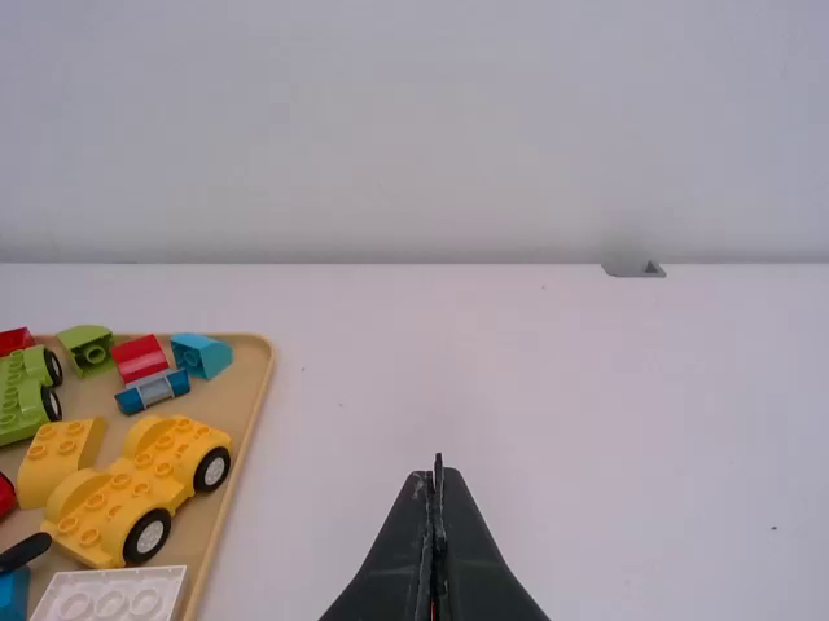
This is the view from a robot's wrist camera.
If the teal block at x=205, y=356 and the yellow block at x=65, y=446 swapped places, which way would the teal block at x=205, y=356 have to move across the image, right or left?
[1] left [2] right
[1]
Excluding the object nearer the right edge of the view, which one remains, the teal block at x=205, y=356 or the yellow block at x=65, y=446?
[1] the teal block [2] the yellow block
[2]
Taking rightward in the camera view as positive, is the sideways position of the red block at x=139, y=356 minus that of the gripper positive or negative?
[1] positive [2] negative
[2]
